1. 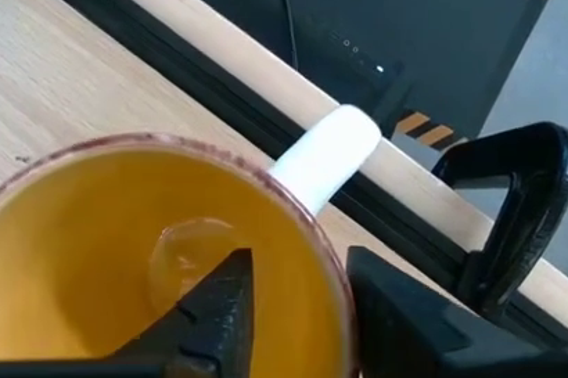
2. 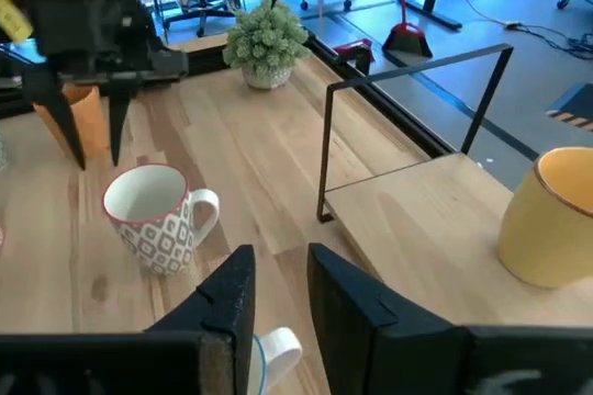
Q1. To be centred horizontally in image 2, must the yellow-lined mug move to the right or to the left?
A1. left

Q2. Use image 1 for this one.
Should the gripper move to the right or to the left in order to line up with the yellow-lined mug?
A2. left

